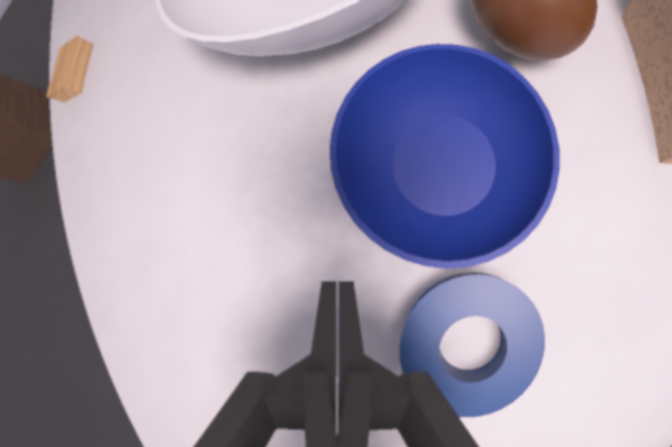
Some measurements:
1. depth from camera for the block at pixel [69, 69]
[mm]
249 mm
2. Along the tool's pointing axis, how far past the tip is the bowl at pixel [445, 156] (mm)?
72 mm
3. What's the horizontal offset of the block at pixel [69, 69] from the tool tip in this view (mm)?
left by 260 mm
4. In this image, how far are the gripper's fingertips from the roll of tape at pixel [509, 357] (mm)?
86 mm
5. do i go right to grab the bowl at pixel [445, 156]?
yes
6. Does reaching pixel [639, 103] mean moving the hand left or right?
right
